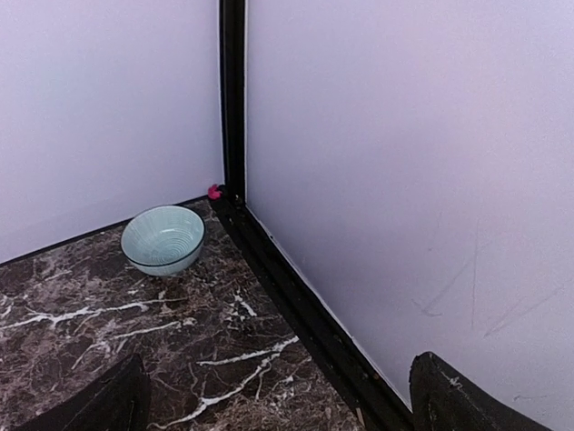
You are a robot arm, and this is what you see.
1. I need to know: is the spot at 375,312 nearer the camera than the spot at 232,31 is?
Yep
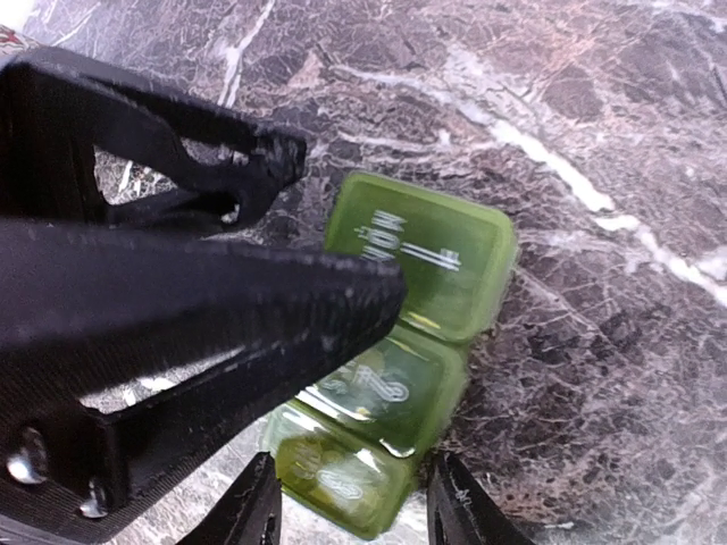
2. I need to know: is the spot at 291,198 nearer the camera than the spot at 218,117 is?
Nope
